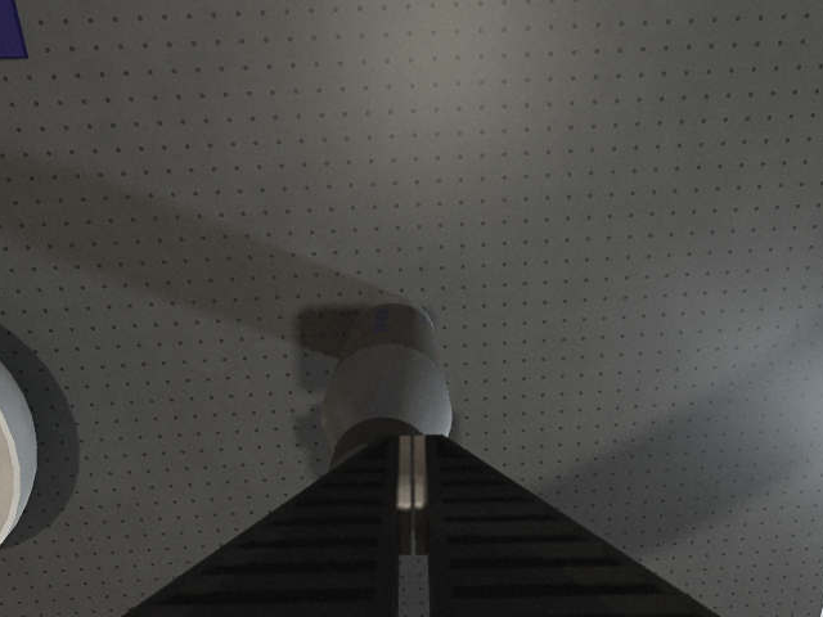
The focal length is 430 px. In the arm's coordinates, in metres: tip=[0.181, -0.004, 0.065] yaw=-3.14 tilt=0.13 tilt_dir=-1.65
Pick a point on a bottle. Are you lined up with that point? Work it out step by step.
Bottle: pixel (386, 382)
Going straight down, the gripper lands at: (407, 297)
Offset right in the image ≈ -0.007 m
Offset up in the image ≈ -0.004 m
Image right, in the arm's axes = (cos(yaw), sin(yaw)) = (cos(-3.14), sin(-3.14)) = (-1.000, -0.002)
Image up, in the arm's axes = (-sin(yaw), cos(yaw)) = (0.002, -1.000)
Move = offset right * image right + offset up * image up = -0.007 * (-1.000, -0.002) + (-0.004) * (0.002, -1.000) = (0.007, 0.004) m
Target = tip + move = (0.181, -0.004) + (0.007, 0.004) = (0.188, 0.000) m
Distance to move = sqrt(0.007^2 + 0.004^2) = 0.008 m
Lined up (within 0.02 m)? 0.008 < 0.02, so yes
